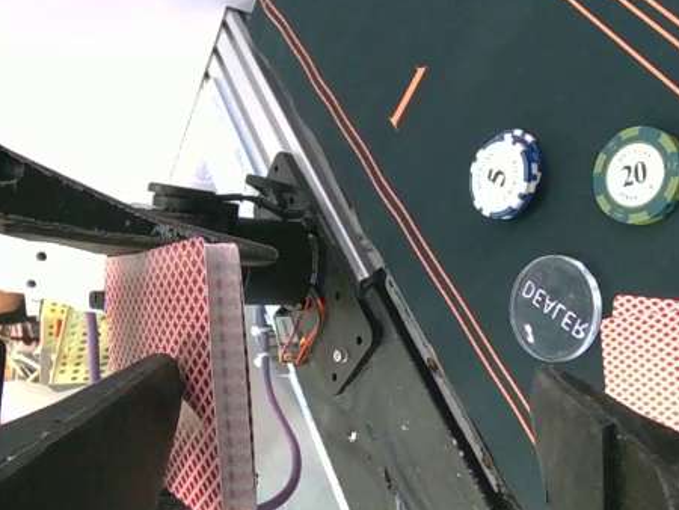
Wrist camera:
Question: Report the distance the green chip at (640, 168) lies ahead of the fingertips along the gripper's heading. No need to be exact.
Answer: approximately 0.13 m

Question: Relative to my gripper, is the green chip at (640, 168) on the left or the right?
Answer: right

